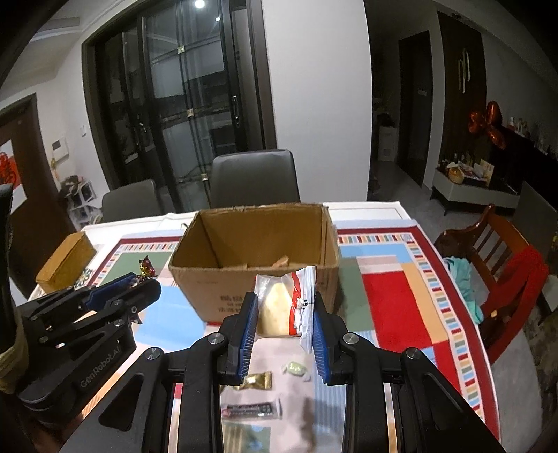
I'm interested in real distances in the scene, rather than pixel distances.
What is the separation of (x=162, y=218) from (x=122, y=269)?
265 mm

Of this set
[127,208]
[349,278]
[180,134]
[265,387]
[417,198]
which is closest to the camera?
[265,387]

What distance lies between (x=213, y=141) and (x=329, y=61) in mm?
932

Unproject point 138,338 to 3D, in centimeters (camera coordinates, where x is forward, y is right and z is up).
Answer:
(32.5, -28.7, -19.8)

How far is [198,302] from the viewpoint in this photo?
31.3cm

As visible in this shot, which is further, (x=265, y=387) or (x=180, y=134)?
(x=180, y=134)

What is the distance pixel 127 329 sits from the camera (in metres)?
0.08

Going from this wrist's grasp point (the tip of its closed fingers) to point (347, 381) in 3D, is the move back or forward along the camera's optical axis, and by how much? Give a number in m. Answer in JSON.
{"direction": "back", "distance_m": 0.064}

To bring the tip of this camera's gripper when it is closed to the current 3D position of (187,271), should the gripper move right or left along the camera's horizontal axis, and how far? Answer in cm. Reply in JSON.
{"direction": "left", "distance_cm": 12.7}

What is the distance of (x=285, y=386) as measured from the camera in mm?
261

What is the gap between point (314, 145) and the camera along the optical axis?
1216mm

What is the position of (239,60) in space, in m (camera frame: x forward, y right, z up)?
(0.979, -0.269, 1.128)

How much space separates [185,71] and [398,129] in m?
3.04

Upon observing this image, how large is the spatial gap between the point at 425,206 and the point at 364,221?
194.3 cm

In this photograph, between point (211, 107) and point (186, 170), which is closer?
point (211, 107)

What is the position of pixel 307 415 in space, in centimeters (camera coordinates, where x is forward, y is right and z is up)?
(22.3, 3.5, -24.3)

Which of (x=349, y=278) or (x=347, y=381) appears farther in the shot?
(x=349, y=278)

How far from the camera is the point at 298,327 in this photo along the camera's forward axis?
0.346 feet

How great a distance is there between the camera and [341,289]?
39.7 centimetres

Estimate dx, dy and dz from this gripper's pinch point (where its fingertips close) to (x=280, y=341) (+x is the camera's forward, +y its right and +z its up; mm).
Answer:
(195, -4, -130)

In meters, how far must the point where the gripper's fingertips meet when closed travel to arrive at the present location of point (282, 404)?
0.23

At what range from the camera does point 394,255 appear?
17.82 inches

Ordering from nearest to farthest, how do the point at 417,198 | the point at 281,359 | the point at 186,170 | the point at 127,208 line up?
the point at 281,359 < the point at 127,208 < the point at 186,170 < the point at 417,198

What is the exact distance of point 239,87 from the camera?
1.08 metres

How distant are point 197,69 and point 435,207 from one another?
2.54 m

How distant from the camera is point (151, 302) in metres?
0.14

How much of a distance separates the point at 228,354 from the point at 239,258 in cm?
37.7
